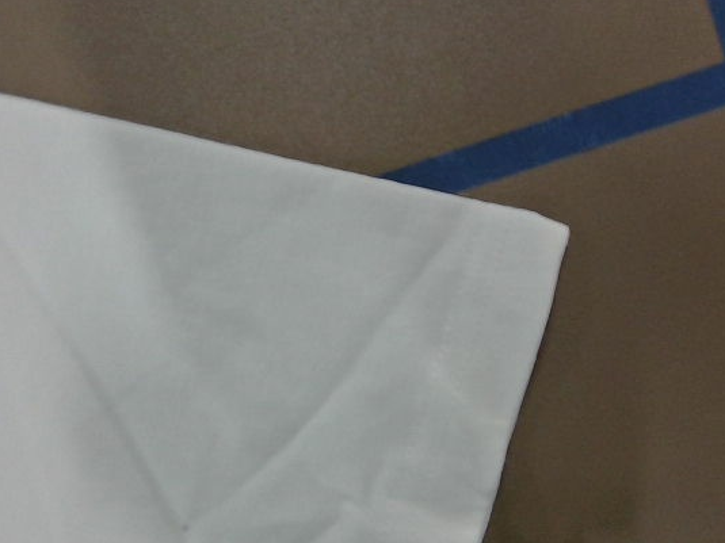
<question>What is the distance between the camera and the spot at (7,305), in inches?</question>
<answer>6.5 in</answer>
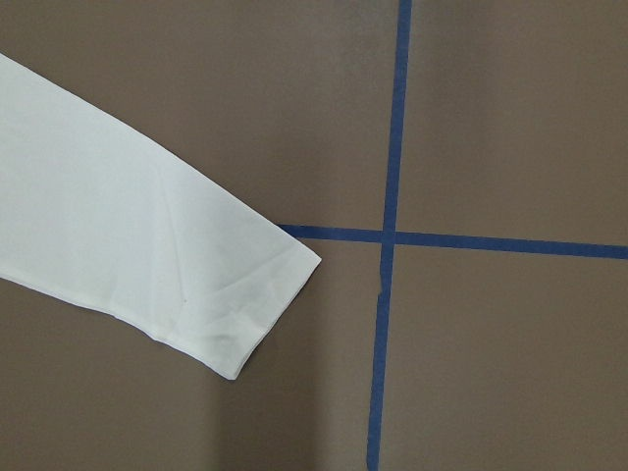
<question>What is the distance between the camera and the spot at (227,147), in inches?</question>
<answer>14.8 in</answer>
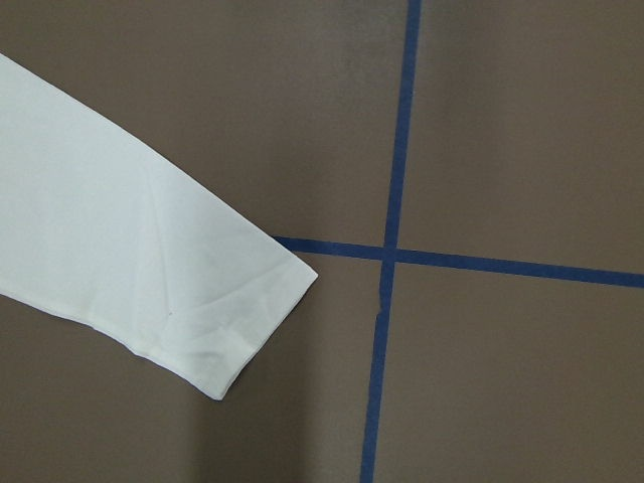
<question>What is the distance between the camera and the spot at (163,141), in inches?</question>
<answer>14.5 in</answer>
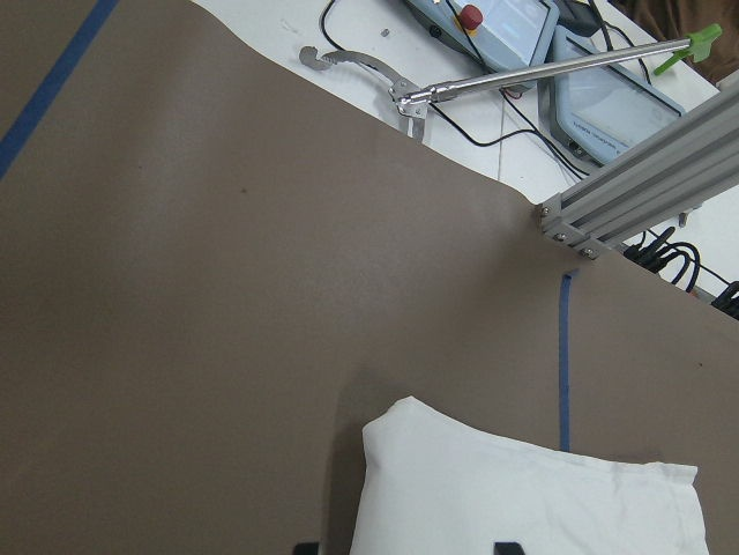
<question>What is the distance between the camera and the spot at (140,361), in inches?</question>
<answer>10.8 in</answer>
